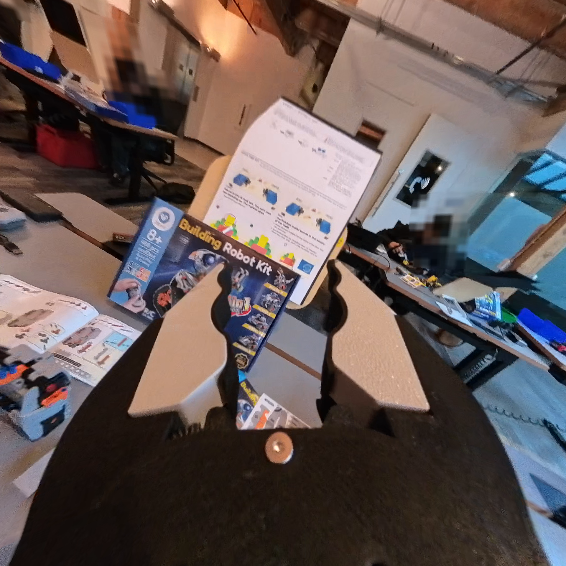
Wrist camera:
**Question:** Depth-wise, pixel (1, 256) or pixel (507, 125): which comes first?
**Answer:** Pixel (1, 256).

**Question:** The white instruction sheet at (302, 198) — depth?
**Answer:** About 1.7 feet.

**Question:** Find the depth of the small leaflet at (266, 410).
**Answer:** About 1.5 feet.

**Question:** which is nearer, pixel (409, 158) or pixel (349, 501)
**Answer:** Pixel (349, 501).

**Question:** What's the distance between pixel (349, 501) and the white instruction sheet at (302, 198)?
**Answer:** About 1.7 feet.

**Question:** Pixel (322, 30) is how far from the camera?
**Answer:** About 15.9 feet.

